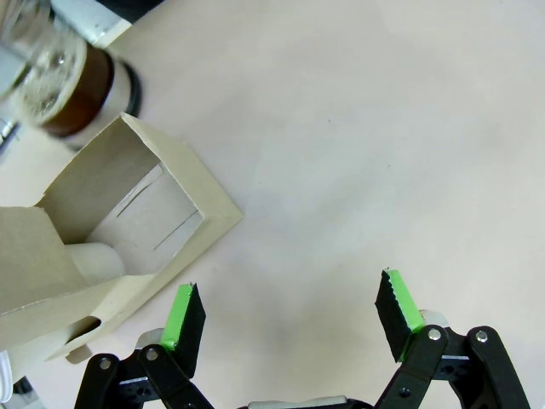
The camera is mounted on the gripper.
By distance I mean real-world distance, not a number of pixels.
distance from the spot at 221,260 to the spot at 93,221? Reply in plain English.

4.9 inches or so.

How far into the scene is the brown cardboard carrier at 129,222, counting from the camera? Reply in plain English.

About 10.2 inches.

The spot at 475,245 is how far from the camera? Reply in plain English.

Somewhere near 8.5 inches.

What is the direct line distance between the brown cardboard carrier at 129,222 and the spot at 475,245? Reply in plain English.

Around 11.8 inches, point to point.

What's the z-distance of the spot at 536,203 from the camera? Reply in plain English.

Roughly 8.1 inches from the viewpoint.

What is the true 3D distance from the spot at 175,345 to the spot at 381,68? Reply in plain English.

Straight line: 9.8 inches.

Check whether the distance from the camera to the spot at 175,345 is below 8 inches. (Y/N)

Y

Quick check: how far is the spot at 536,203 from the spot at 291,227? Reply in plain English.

The distance is about 8.9 inches.

